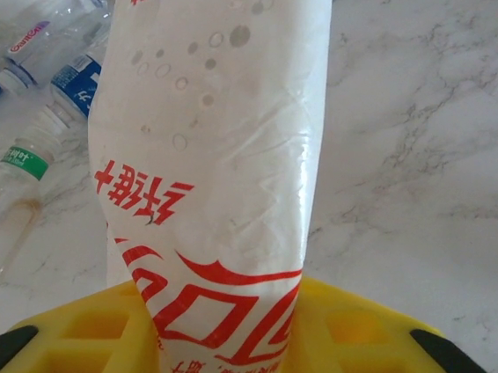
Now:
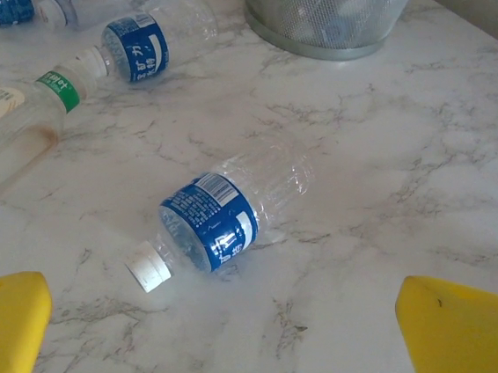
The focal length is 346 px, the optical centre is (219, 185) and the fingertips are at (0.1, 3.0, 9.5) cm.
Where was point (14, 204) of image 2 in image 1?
[15, 283]
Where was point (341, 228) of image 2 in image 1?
[332, 217]
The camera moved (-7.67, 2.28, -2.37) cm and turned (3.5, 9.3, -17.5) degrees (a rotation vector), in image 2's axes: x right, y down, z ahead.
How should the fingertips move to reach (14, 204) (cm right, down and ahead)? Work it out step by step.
Same point in image 1: (15, 283)
Lens distortion: small
Corrected for the turn = (15, 283) rotated by (-3.5, -9.3, 17.5) degrees = (-101, 235)
Disparity in x = -101 - 14 = -115 px
Pixels from centre = -101 - 219 = -320 px
Depth = (focal length × move right - pixels from centre × move ahead) / disparity = (346 × (-7.67) - (-320) × (-2.37)) / (-115) = (-2653.82 - 758.4) / (-115) = -3412.22 / (-115) = 29.7 cm
Right of the camera ≈ -17.8 cm
Down from the camera ≈ 1.7 cm
Offset = (right, down, depth) - fingertips = (-17.8, 1.7, 29.7) - (0.1, 3.0, 9.5) = (-17.9, -1.3, 20.2) cm
If I closed now, would that point be between the fingertips? no
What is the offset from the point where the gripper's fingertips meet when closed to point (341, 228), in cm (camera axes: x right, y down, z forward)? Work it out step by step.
Same point in image 1: (332, 217)
Lens distortion: small
Corrected for the turn = (332, 217) rotated by (-3.5, -9.3, 17.5) degrees = (257, 260)
Disparity in x = 257 - 341 = -84 px
Pixels from centre = 257 - 219 = 38 px
Depth = (focal length × move right - pixels from centre × move ahead) / disparity = (346 × (-7.67) - 38 × (-2.37)) / (-84) = (-2653.82 - (-90.06)) / (-84) = -2563.76 / (-84) = 30.5 cm
Right of the camera = (x - centre x) × depth / focal length = (341 - 219) × 30.5 / 346 = 10.8 cm
Down from the camera = (y - centre y) × depth / focal length = (228 - 185) × 30.5 / 346 = 3.8 cm
Offset = (right, down, depth) - fingertips = (10.8, 3.8, 30.5) - (0.1, 3.0, 9.5) = (10.7, 0.8, 21.0) cm
If I closed now, would that point be between the fingertips? no
